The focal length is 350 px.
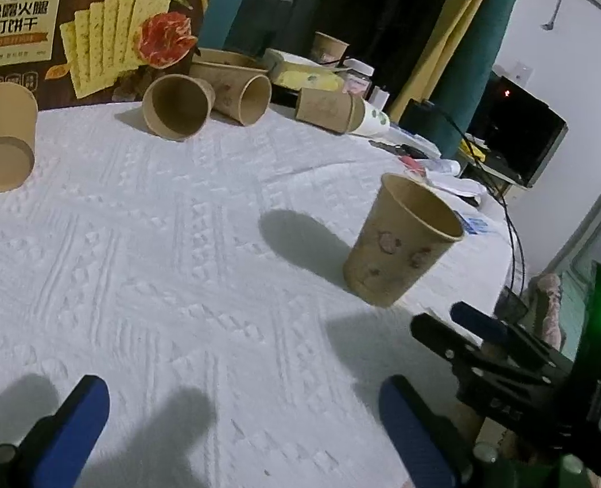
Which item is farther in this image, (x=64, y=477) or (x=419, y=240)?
(x=419, y=240)

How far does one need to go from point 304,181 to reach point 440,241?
200 mm

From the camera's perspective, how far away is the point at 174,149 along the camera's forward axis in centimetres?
34.0

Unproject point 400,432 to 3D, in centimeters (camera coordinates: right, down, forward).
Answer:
(3.3, 5.6, 9.4)

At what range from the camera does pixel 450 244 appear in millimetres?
230

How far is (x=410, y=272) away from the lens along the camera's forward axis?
0.810ft

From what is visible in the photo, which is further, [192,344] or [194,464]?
[192,344]

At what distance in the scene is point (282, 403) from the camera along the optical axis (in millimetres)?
176

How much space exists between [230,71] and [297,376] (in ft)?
1.351

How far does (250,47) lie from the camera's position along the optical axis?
126.8cm

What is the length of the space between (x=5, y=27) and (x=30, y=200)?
0.221 meters

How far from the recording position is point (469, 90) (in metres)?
1.017

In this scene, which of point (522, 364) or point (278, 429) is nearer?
point (278, 429)

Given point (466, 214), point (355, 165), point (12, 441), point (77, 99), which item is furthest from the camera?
point (466, 214)

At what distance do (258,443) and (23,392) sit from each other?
0.386ft

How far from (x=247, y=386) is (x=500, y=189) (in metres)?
1.774

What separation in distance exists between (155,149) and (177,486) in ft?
1.000

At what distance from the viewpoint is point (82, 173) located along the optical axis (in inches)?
9.97

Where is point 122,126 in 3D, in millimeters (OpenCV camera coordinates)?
(-191, -137, 343)

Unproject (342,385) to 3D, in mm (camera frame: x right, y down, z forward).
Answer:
(28, 85, 202)

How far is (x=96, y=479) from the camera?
104 mm

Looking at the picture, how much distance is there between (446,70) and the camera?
3.409 ft

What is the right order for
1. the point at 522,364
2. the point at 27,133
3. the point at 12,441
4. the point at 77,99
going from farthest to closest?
1. the point at 77,99
2. the point at 522,364
3. the point at 27,133
4. the point at 12,441
